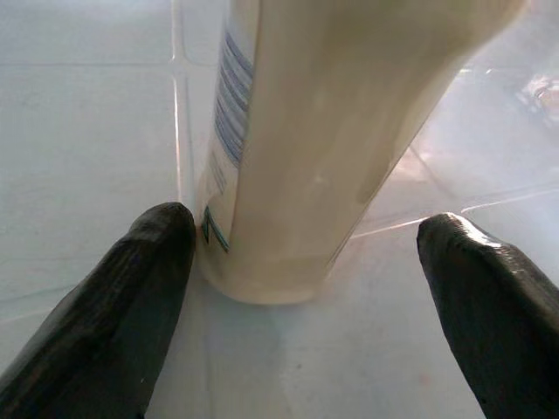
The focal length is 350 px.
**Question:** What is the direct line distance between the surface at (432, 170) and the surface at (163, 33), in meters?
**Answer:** 0.141 m

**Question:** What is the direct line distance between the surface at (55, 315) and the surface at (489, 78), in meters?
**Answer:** 0.260 m

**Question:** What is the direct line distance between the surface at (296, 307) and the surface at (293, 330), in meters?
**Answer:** 0.018 m

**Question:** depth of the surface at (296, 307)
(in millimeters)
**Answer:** 84 mm

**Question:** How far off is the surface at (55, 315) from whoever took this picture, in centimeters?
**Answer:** 5.5 cm

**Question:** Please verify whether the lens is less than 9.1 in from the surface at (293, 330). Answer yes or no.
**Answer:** yes

